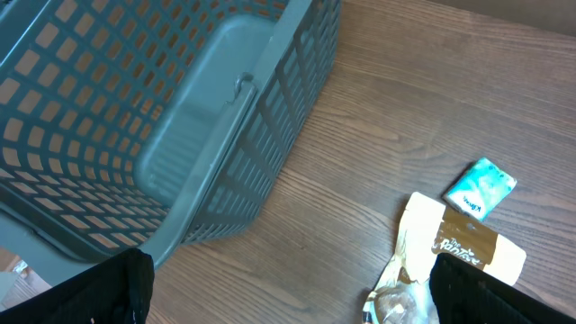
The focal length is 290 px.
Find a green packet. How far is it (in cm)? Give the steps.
Pixel: (484, 184)
Edges: (461, 211), (499, 169)
Size in the image = √((499 - 461)² + (211 - 169)²) = 57 px
Real size ≈ 7.6 cm
Distance = focal length · real size / size in the image = 290 · 7.6 / 57 = 38.7 cm
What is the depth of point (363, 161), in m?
0.45
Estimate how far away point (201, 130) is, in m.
0.49
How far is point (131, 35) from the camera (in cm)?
39.9
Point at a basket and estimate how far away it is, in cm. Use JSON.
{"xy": [158, 90], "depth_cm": 46.9}
